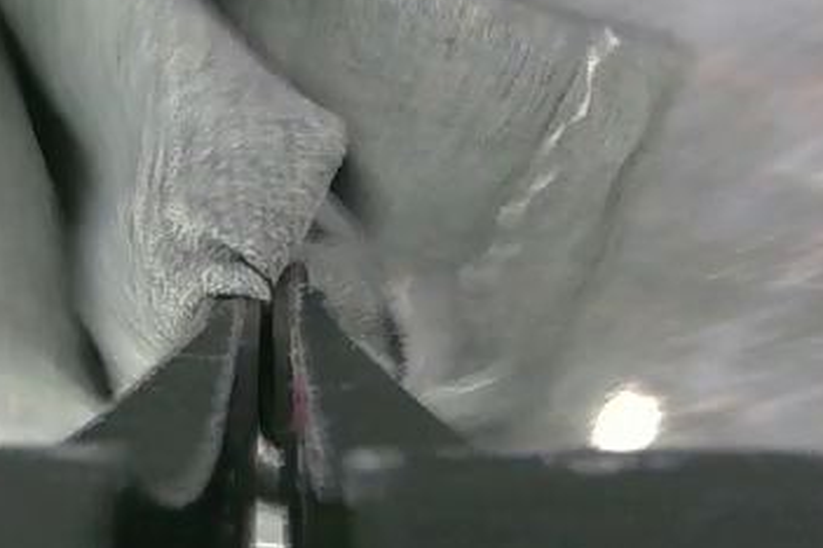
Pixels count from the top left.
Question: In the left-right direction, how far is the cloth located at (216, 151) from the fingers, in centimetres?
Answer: It's 1.2 cm left.

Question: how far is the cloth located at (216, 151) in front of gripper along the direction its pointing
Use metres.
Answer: Still 0.054 m.

